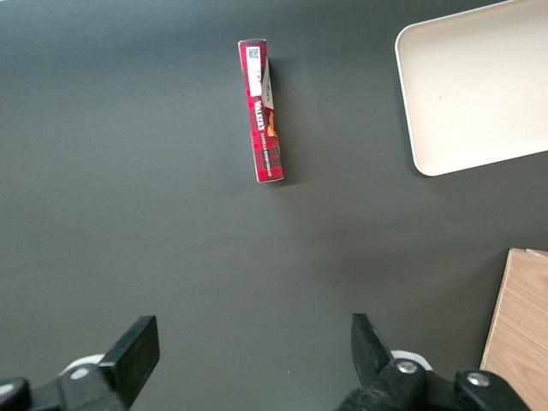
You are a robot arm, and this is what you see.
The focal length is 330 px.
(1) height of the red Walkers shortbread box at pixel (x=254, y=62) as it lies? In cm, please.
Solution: Around 9.7 cm.
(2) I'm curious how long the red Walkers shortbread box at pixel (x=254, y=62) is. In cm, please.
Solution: Around 21.8 cm.
